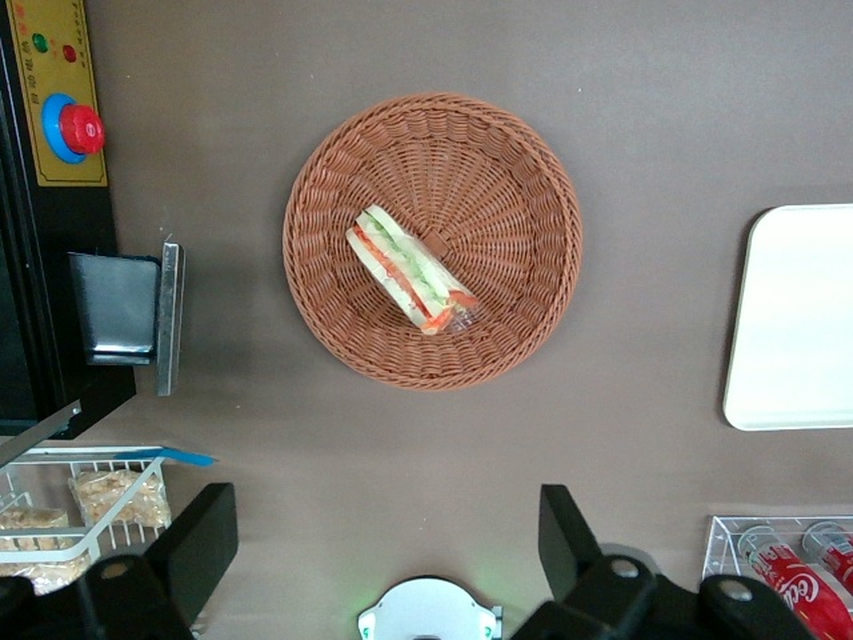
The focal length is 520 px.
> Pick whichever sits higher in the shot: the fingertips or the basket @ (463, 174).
The basket @ (463, 174) is higher in the shot.
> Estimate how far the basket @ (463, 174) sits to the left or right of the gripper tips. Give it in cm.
To be in line with the basket @ (463, 174), the fingertips should slide 5 cm right.
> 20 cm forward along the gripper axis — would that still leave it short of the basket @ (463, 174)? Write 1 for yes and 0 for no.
1
